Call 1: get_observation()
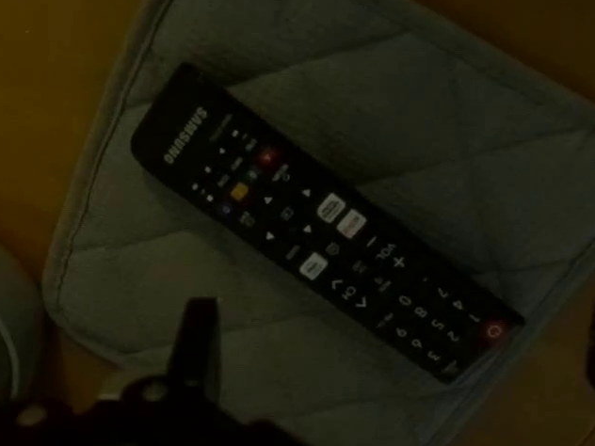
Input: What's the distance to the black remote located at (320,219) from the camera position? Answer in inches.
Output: 10.6 inches
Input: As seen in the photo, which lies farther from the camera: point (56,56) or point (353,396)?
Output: Point (353,396)
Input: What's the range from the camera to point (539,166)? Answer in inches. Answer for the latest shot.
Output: 11.0 inches
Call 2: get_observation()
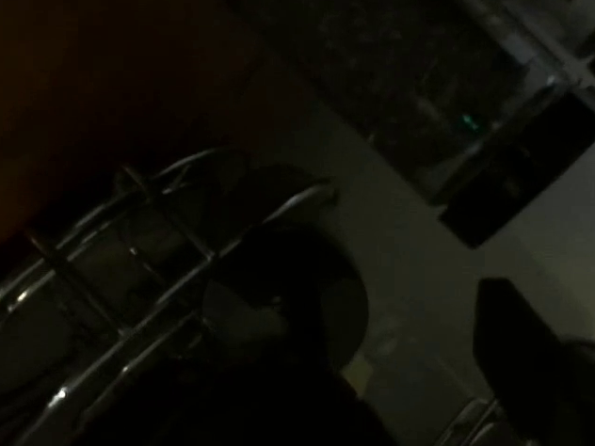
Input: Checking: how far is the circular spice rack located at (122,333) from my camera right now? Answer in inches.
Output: 6.2 inches
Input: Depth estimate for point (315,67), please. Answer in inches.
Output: 6.8 inches
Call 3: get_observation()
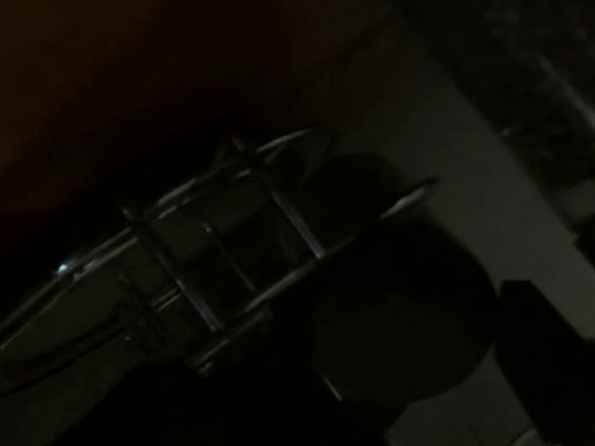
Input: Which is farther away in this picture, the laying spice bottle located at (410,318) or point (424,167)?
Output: Point (424,167)
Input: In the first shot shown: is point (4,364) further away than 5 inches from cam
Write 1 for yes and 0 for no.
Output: 1
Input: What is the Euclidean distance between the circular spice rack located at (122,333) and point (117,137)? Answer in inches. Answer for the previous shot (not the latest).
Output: 2.6 inches
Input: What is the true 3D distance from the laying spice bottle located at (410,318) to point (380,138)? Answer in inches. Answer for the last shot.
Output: 5.9 inches
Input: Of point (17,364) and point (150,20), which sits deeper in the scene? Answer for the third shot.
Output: Point (17,364)
